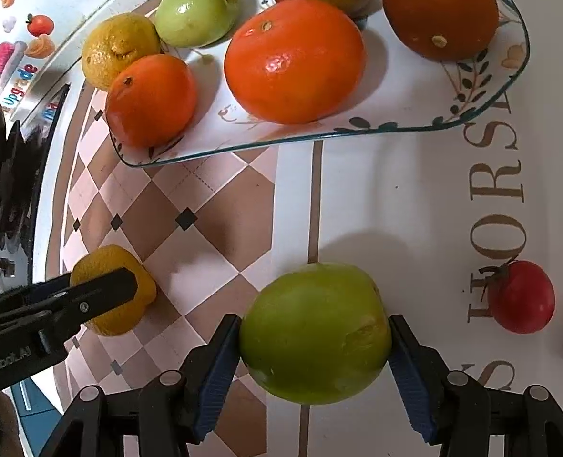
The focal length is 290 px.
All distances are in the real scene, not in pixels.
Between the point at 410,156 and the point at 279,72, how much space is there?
7.1 centimetres

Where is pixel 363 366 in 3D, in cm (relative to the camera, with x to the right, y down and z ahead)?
(2.5, 4.3, 8.1)

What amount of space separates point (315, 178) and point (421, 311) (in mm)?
81

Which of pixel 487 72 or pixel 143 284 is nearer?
pixel 487 72

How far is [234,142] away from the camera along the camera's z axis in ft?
0.45

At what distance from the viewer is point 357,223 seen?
0.435 ft

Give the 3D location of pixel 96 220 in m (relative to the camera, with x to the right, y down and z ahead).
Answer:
(-0.168, -0.010, 0.229)

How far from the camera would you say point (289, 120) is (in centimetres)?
11.9

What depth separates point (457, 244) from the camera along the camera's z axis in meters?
0.11

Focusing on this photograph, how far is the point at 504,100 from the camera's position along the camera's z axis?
107 millimetres

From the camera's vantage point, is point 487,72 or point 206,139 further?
point 206,139

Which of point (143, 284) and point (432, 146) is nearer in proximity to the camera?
point (432, 146)

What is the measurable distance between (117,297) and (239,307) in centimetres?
6.7

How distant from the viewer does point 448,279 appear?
0.366ft

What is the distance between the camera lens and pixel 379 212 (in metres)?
0.13

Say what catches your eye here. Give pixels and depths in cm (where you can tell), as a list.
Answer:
- glass plate [267,136]
- yellow citrus [117,50]: 14.6 cm
- dark brown fruit [441,7]: 7.6 cm
- green fruit [315,333]: 8.2 cm

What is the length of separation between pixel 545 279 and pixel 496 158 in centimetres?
6.1

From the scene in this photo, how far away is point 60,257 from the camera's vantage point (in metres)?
0.26
